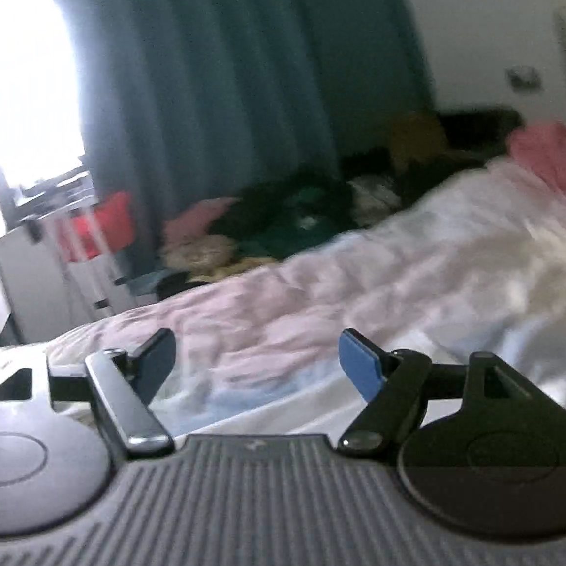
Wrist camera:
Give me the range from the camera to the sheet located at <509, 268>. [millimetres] 439 millimetres
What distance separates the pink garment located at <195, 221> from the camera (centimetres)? 144.9 centimetres
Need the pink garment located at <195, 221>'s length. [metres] 0.336 metres
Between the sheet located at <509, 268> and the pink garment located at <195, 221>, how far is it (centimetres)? 119.1 centimetres
